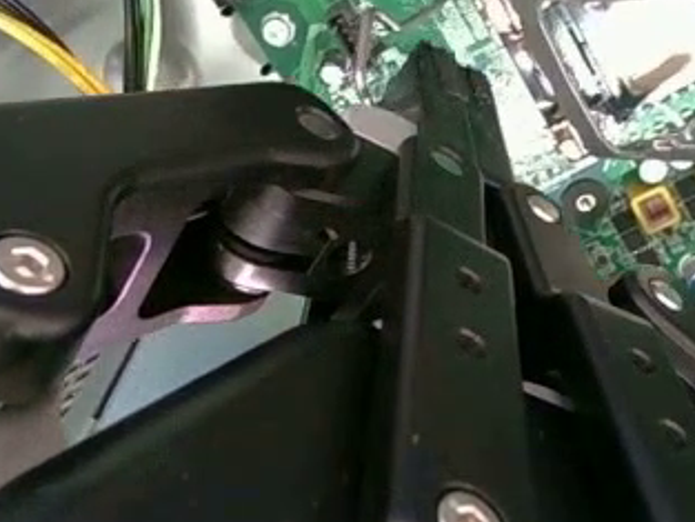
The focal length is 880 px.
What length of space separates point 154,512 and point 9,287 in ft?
0.072

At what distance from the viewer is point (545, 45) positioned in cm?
19.9

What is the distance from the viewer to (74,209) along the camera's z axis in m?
0.082

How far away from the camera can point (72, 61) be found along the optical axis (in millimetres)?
184

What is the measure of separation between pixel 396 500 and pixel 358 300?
38 millimetres

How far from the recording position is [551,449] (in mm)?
88

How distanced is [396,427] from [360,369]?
1.4 centimetres

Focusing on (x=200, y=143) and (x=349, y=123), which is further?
(x=349, y=123)

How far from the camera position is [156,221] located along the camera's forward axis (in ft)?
0.322

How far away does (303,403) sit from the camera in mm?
79

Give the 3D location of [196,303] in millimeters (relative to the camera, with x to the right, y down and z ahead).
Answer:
(-18, 5, 110)

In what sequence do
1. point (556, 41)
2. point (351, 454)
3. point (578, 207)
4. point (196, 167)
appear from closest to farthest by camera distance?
point (351, 454) → point (196, 167) → point (556, 41) → point (578, 207)

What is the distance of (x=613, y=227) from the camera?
225 millimetres

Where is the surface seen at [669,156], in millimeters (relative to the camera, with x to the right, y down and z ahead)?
(77, -25, 207)

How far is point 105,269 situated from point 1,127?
1.9 centimetres

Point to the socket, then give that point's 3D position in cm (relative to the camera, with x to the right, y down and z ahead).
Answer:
[653, 52], at (7.0, -4.8, 19.5)

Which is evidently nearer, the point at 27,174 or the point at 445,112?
the point at 27,174

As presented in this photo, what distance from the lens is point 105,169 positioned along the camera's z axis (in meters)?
0.088
